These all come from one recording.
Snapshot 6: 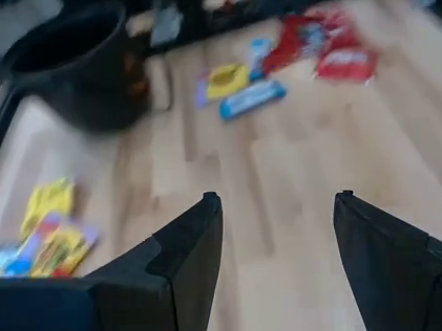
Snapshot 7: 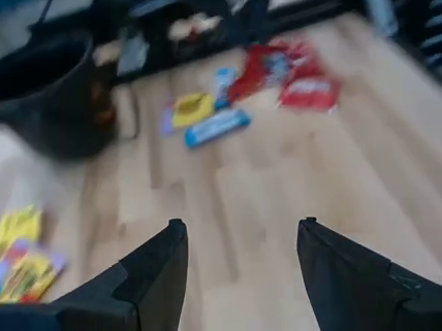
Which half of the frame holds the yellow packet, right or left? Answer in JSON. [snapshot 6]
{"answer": "left"}

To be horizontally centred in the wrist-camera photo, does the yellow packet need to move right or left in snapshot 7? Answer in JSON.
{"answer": "right"}

